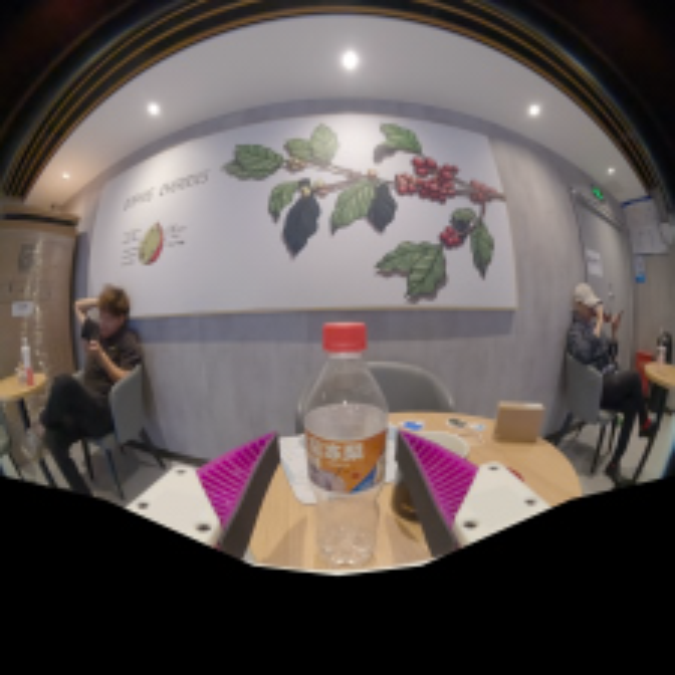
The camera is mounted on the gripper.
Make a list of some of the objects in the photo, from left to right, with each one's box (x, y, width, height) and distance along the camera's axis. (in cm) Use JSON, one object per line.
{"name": "gray chair", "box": [81, 365, 85, 135], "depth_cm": 102.5}
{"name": "botanical wall mural panel", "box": [90, 115, 425, 201], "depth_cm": 125.0}
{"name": "round wooden table", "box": [250, 413, 332, 160], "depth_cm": 24.2}
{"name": "white paper sheet", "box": [280, 428, 118, 75], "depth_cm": 41.3}
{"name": "gray chair", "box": [295, 362, 160, 72], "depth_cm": 116.0}

